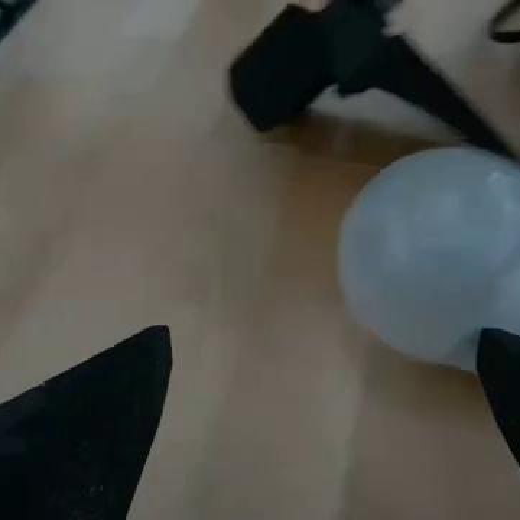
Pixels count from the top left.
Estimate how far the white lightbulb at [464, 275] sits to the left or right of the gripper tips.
right by 1.2 inches

